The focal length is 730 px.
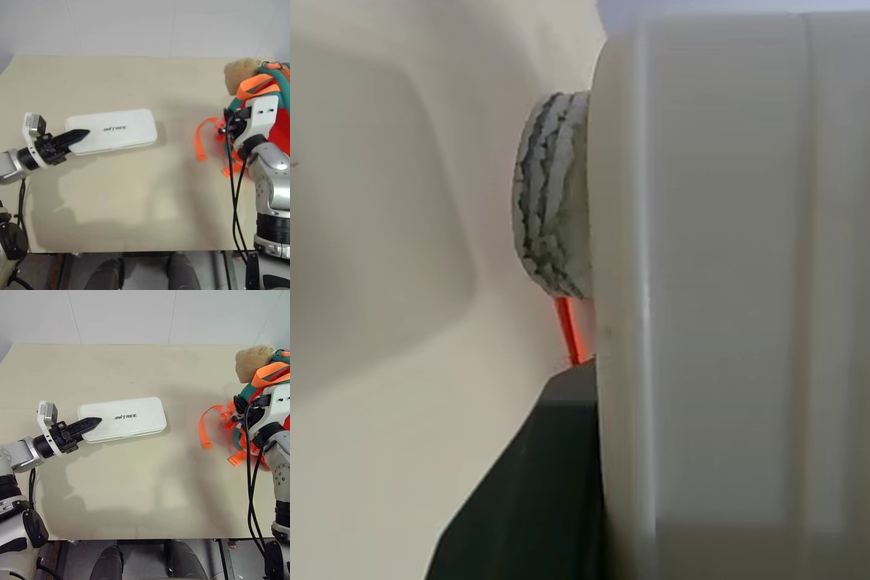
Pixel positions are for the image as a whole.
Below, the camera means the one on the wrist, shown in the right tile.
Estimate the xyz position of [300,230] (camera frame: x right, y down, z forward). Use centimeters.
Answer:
(-7.1, -1.5, 19.7)

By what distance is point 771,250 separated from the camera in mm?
60

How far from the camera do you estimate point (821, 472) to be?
5.8 centimetres

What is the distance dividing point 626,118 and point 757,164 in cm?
1.2

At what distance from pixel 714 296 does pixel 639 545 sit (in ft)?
0.07

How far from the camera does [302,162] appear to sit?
20.5 centimetres

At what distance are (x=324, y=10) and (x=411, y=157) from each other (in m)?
0.05

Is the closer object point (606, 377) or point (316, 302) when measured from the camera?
point (606, 377)

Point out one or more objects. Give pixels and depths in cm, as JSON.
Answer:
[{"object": "box", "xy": [762, 347], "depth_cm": 6.0}]

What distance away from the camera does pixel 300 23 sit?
220 millimetres

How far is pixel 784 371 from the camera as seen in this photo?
0.06 metres

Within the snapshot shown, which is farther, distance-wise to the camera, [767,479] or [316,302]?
[316,302]

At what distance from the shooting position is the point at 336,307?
201mm

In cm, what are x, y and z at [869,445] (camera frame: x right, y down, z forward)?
(2.4, 1.3, 5.7)

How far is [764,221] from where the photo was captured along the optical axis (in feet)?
0.20

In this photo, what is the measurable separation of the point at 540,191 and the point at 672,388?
0.097 ft

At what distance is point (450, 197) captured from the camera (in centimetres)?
27.1
